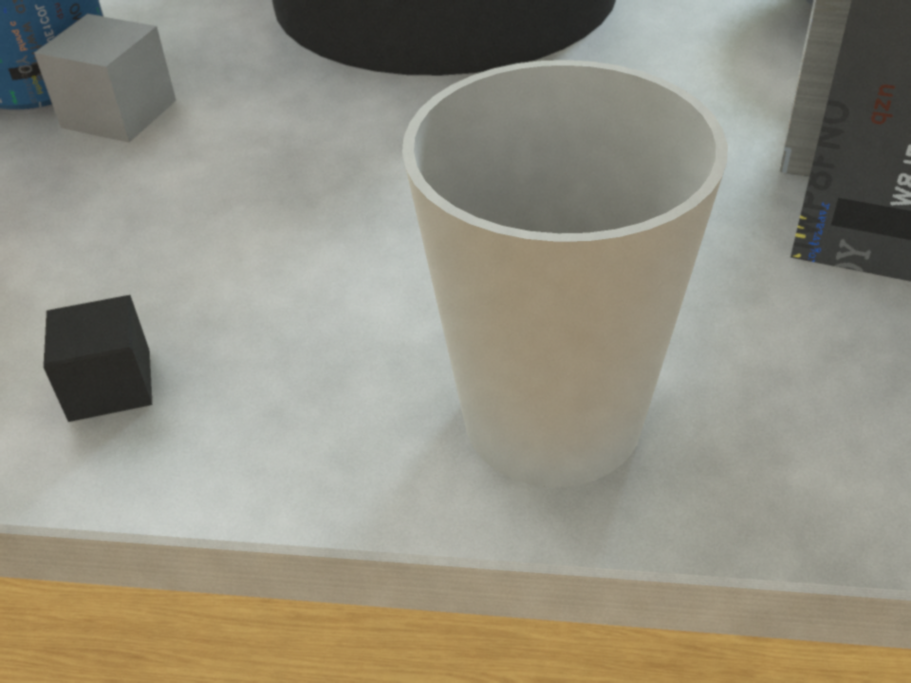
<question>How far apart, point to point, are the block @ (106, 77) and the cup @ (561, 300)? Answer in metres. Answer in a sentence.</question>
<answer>A string stretched from the block @ (106, 77) to the cup @ (561, 300) would measure 0.290 m.</answer>
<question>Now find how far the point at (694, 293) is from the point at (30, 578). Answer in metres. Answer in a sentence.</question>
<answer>As the crow flies, the point at (30, 578) to the point at (694, 293) is 0.255 m.</answer>
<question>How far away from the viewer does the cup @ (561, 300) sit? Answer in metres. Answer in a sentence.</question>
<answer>The distance between the lens and the cup @ (561, 300) is 0.257 m.</answer>
